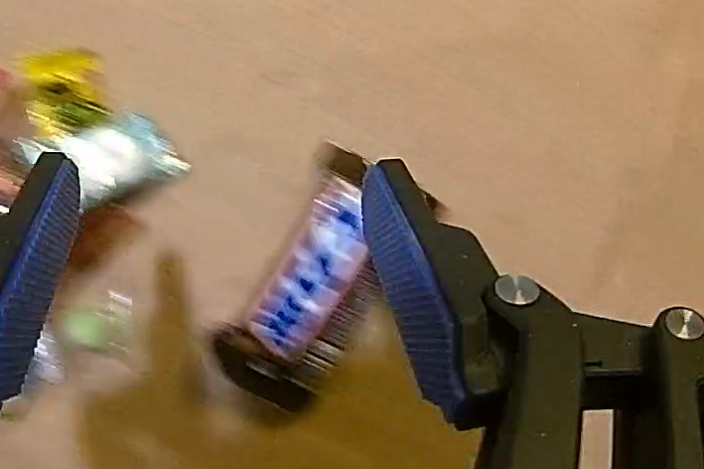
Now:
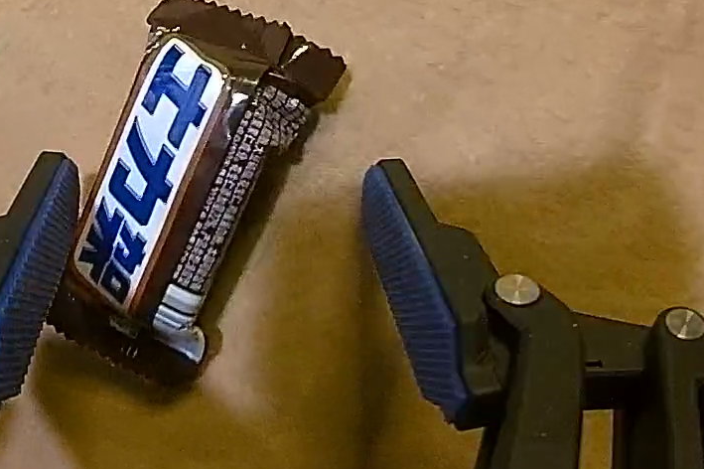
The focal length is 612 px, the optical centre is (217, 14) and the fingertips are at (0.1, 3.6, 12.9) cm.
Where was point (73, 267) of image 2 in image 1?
[247, 327]
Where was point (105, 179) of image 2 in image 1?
[280, 267]
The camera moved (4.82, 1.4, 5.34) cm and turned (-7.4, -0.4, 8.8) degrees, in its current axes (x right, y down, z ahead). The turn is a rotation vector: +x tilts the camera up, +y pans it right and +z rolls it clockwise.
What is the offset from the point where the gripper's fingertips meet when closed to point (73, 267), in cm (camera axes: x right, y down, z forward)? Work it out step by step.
In image 1: (247, 327)
Lens distortion: too large to triangulate
Depth by eye ≈ 11.0 cm
Right of the camera ≈ -2.8 cm
Down from the camera ≈ 5.0 cm
Offset = (right, down, depth) - fingertips = (-2.8, 5.0, 11.0) - (0.1, 3.6, 12.9) = (-2.9, 1.4, -1.9) cm
If I closed now, would that point be between the fingertips? maybe
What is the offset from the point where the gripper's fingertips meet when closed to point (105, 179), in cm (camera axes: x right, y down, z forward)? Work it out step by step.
In image 1: (280, 267)
Lens distortion: large, but it has little effect on this depth
Corrected for the turn = (280, 267) rotated by (7.4, 0.4, -8.8) degrees = (312, 167)
Shift in x = 312 - 105 = 207 px
Pixels from centre = 312 - 217 = 95 px
Depth = (focal length · move right - pixels from centre · move ahead) / shift = (612 · 4.82 - 95 · 5.34) / 207 = (2949.84 - 507.3) / 207 = 2442.54 / 207 = 11.8 cm
Right of the camera = (x - centre x) · depth / focal length = (105 - 217) · 11.8 / 612 = -2.2 cm
Down from the camera = (y - centre y) · depth / focal length = (179 - 14) · 11.8 / 612 = 3.2 cm
Offset = (right, down, depth) - fingertips = (-2.2, 3.2, 11.8) - (0.1, 3.6, 12.9) = (-2.3, -0.4, -1.1) cm
If I closed now, would that point be between the fingertips? maybe
